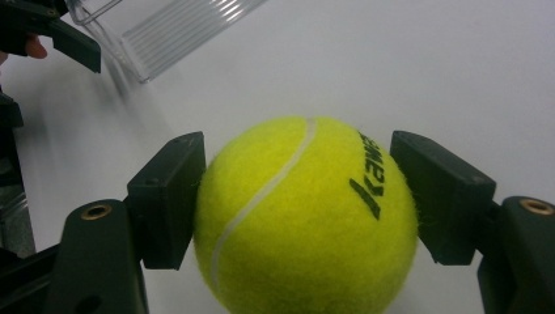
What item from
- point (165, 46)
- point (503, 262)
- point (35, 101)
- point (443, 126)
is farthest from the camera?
point (35, 101)

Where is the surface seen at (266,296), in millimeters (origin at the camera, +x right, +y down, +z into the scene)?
(-3, 33, 67)

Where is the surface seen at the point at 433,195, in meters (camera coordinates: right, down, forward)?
(0.043, 0.011, 0.078)

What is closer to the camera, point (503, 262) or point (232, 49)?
point (503, 262)

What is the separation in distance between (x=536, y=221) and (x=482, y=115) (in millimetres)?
142

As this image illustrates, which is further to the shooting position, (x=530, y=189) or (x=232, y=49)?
(x=232, y=49)

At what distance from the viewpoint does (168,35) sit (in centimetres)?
29.9

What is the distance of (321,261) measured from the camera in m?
0.063

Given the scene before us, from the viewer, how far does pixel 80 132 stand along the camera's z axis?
27.4 cm

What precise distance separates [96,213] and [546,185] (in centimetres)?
20.4

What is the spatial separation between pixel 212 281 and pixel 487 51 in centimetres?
22.9

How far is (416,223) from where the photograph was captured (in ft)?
0.269

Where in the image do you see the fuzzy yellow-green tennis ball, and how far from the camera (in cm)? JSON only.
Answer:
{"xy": [305, 216], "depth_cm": 6.5}

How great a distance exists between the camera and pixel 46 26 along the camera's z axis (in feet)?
0.705

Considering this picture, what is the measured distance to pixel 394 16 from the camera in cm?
23.4

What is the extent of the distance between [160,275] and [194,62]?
7.53 inches

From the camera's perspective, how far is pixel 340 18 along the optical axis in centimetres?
24.9

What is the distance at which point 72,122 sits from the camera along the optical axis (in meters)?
0.284
